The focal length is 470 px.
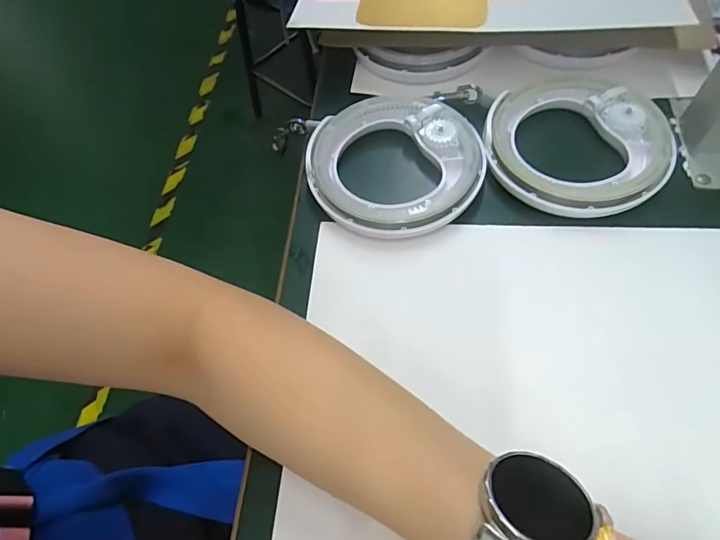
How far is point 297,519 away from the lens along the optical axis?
26.3 centimetres

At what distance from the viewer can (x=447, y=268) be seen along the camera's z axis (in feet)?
1.090

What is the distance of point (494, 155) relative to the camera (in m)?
0.349

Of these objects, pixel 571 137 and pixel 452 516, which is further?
pixel 571 137

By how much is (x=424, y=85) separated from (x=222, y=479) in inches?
15.05

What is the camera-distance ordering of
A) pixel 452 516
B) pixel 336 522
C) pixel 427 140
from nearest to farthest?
1. pixel 452 516
2. pixel 336 522
3. pixel 427 140

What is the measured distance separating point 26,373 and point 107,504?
0.626ft

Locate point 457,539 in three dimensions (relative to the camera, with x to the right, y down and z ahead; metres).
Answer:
(0.036, 0.099, 0.173)

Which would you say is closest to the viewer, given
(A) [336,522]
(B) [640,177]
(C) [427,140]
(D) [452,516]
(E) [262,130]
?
(D) [452,516]

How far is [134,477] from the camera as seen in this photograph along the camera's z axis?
358 mm

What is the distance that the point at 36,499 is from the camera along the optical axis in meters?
0.319

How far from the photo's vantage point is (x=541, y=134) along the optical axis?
1.278 feet

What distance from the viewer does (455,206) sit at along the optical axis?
0.329 metres

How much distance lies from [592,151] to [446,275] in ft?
0.554

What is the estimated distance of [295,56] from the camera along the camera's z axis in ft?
4.344

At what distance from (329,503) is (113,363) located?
0.464ft

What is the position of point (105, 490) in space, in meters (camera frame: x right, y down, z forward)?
(-0.188, 0.163, 0.346)

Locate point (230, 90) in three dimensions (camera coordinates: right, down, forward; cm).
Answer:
(-45.2, -63.1, 163.9)

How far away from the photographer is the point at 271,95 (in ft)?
4.852

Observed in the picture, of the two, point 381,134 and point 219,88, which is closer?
point 381,134

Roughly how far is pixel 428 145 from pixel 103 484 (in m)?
0.353

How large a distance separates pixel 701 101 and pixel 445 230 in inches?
8.18
